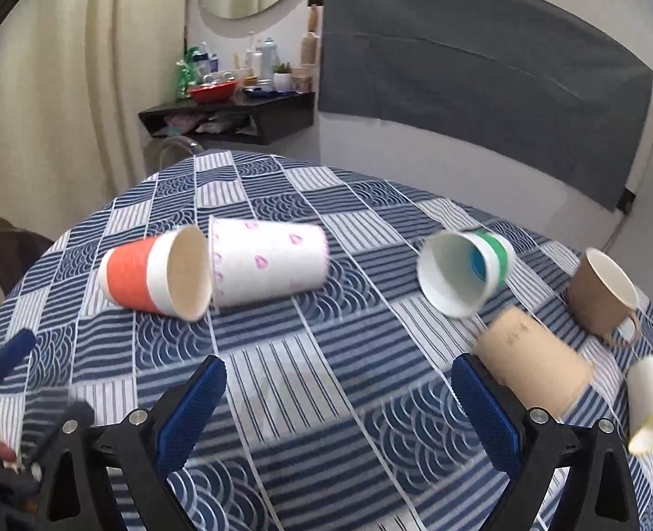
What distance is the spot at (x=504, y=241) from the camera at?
roughly 23.8 cm
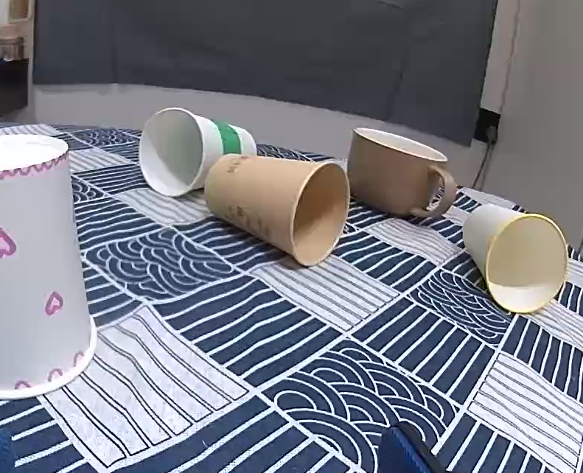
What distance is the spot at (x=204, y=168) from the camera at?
roughly 35.2 cm
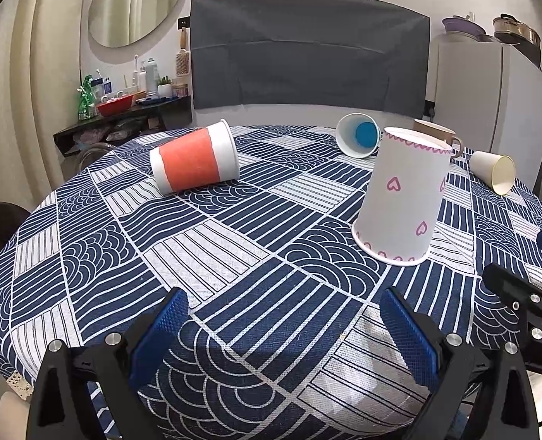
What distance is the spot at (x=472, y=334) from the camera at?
roughly 9.8 cm
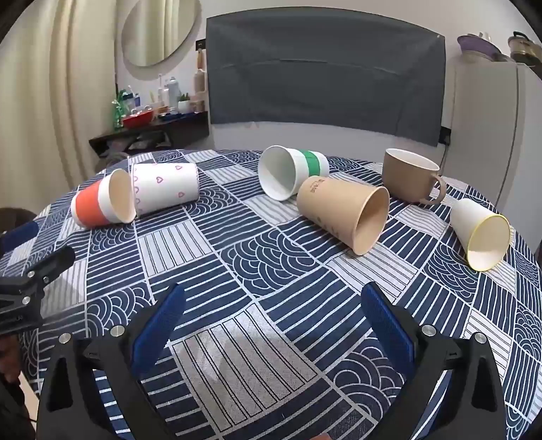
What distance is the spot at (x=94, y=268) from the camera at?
roughly 17.9 cm
